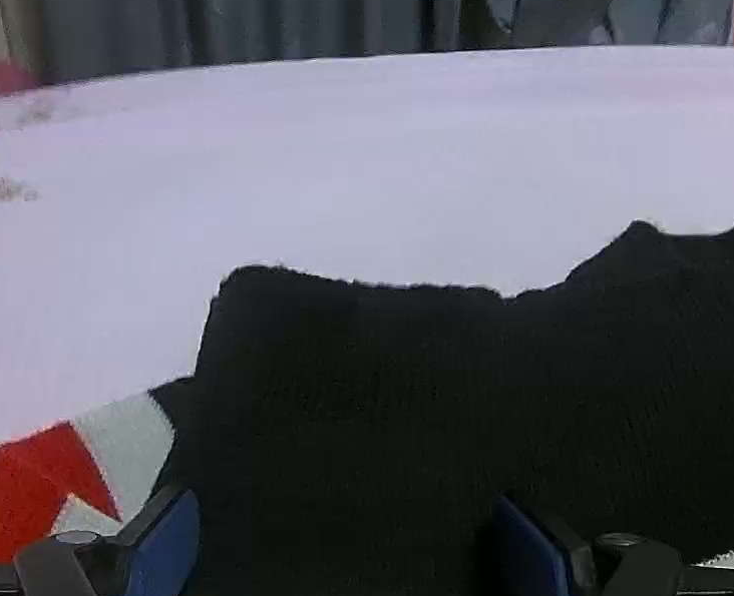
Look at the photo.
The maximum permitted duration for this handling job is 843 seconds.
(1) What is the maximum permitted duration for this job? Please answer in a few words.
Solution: 843 seconds
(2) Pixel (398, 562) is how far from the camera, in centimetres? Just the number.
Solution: 13.8
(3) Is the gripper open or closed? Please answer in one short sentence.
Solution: The gripper is open.
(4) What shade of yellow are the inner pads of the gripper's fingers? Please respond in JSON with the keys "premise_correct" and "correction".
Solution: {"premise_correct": false, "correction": "The inner pads of the gripper's fingers are blue, not yellow."}
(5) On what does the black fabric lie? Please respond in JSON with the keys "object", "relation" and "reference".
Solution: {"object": "black fabric", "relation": "on", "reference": "white surface"}
